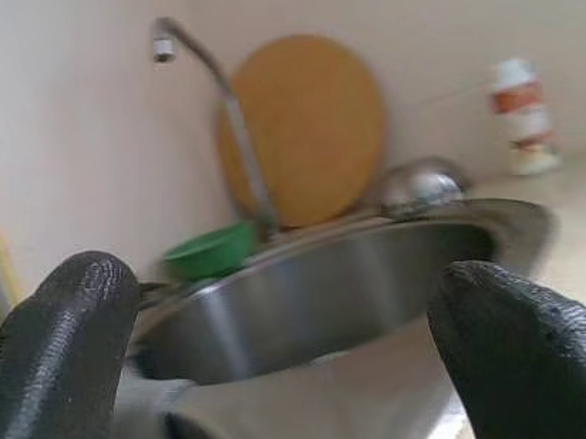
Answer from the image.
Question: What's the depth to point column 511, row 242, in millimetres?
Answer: Close to 514 mm.

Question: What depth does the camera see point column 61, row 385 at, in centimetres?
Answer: Estimated at 6.5 cm.

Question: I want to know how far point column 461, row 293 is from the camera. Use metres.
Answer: Estimated at 0.095 m.

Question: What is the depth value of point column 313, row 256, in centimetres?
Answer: Its depth is about 76.4 cm.

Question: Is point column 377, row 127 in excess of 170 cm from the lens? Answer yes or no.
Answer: No

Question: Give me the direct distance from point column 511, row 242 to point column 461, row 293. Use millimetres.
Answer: Roughly 449 mm.

